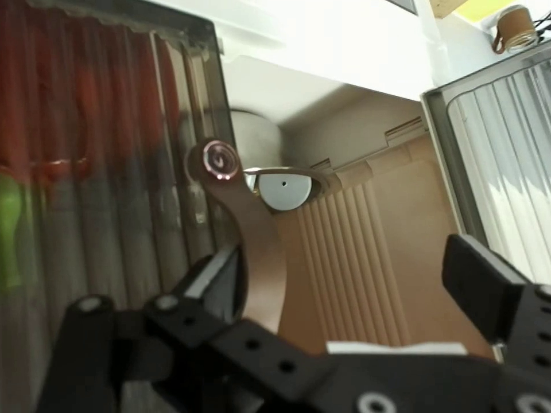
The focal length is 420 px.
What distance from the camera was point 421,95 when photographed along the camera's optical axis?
305 mm

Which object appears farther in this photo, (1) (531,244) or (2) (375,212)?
(2) (375,212)

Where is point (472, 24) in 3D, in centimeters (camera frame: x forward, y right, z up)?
(131.1, 59.9, 55.5)

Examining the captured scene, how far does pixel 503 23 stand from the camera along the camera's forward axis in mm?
1354

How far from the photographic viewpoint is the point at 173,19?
17.6 centimetres

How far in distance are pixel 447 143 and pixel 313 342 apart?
24.1 centimetres

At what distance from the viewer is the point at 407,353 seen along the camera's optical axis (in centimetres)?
9.8

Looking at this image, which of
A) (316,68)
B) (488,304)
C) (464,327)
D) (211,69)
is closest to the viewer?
(488,304)

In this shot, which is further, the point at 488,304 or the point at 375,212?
the point at 375,212

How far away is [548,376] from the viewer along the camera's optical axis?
82 millimetres

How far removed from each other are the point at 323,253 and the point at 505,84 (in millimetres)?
219

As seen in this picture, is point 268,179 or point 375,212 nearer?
point 268,179

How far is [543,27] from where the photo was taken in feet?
4.683

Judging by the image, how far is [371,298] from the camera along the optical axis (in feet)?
1.279

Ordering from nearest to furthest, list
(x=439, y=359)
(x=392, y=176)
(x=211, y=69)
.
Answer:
(x=439, y=359), (x=211, y=69), (x=392, y=176)

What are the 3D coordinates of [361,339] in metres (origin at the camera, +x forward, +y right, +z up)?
(0.398, 0.081, -0.125)

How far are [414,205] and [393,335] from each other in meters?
0.117

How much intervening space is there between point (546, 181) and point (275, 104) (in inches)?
8.08

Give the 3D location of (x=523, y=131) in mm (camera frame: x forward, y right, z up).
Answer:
(275, 158, 48)

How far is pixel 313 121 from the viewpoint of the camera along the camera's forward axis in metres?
0.407

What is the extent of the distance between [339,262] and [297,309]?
72 mm

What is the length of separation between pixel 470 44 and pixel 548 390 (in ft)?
4.643

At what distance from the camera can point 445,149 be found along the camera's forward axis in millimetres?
298
